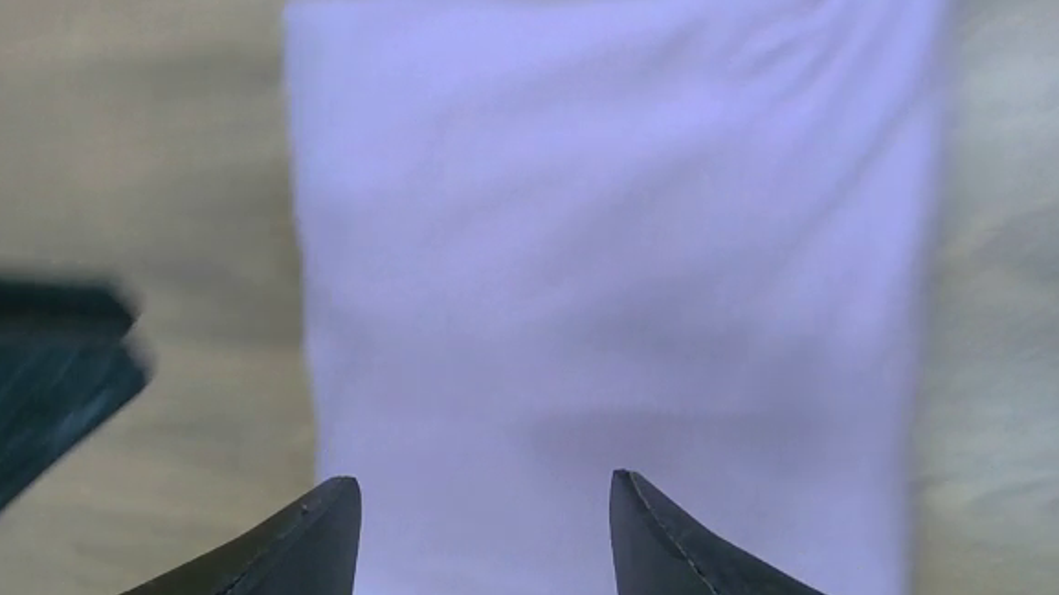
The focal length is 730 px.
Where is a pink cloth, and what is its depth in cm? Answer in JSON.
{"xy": [617, 219], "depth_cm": 21.1}
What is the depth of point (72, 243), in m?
0.297
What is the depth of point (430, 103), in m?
0.222
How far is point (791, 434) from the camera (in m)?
0.209
